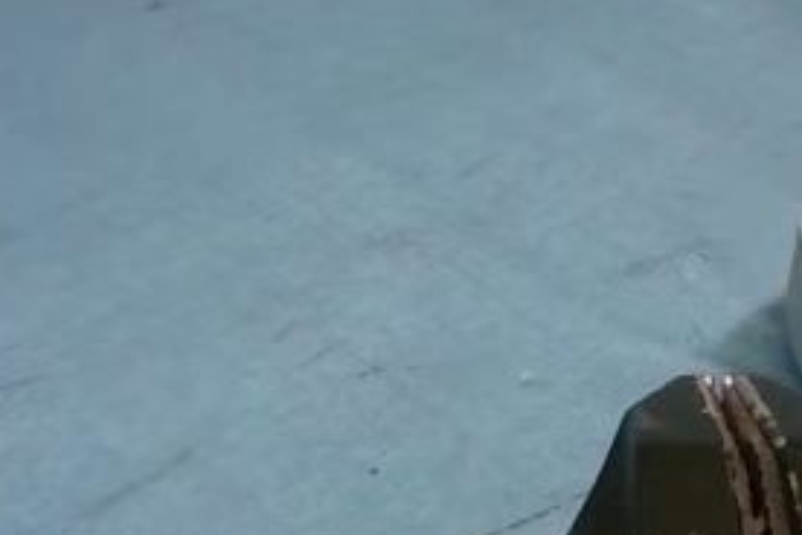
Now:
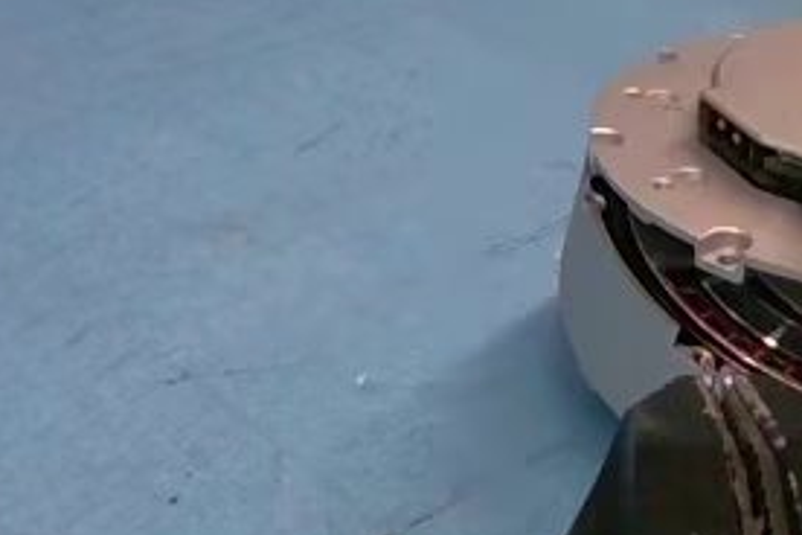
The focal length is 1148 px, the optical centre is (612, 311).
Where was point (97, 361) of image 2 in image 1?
[300, 353]
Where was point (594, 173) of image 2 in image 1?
moved
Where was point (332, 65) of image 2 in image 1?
[482, 103]
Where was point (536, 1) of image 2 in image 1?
[660, 48]
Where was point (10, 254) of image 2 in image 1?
[219, 261]
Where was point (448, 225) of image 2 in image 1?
[593, 246]
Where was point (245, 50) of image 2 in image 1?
[404, 89]
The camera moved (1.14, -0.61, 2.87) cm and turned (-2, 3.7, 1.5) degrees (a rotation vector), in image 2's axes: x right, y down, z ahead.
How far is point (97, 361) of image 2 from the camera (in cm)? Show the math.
Match in image 1: (300, 353)
Lens distortion: small
Without the rotation = (300, 353) rotated by (2, -3.7, -1.5) degrees = (220, 323)
Parallax in x = 220 - 97 = 123 px
Pixels from centre = 220 - 612 = -392 px
Depth = (focal length × move right - pixels from centre × move ahead) / parallax = (1148 × 1.14 - (-392) × 2.87) / 123 = (1308.72 - (-1125.04)) / 123 = 2433.76 / 123 = 19.8 cm
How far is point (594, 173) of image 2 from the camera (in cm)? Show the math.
Match in image 1: it moved, so can't triangulate
Depth by eye ≈ 16.6 cm
